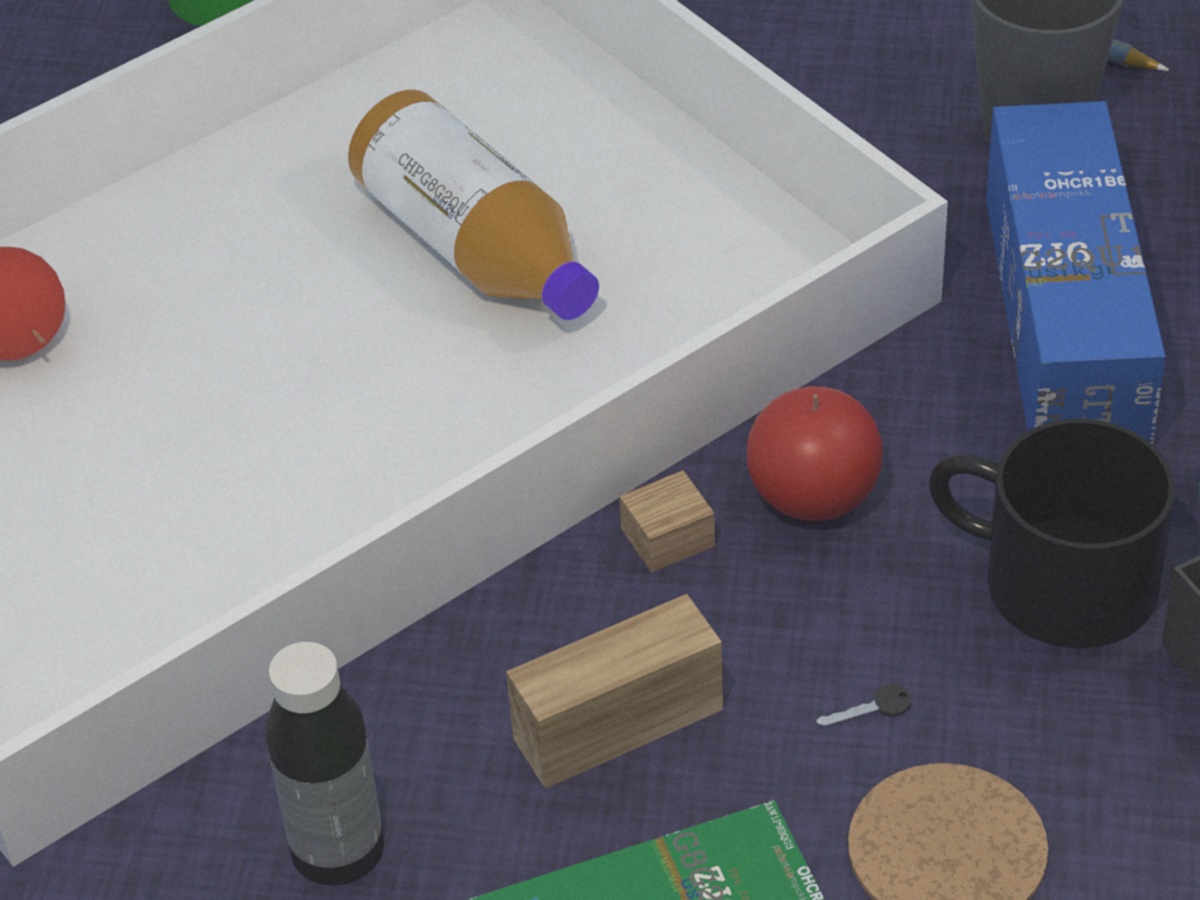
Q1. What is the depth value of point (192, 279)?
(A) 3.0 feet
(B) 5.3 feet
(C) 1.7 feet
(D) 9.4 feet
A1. (B)

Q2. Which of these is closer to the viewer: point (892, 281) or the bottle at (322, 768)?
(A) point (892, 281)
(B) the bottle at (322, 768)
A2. (B)

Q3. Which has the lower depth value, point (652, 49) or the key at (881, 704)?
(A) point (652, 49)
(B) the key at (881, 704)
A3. (B)

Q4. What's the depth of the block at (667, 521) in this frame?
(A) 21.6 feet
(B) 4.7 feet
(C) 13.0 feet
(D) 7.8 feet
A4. (B)

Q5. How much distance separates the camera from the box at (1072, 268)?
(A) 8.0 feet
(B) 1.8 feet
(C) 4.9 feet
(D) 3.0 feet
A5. (C)

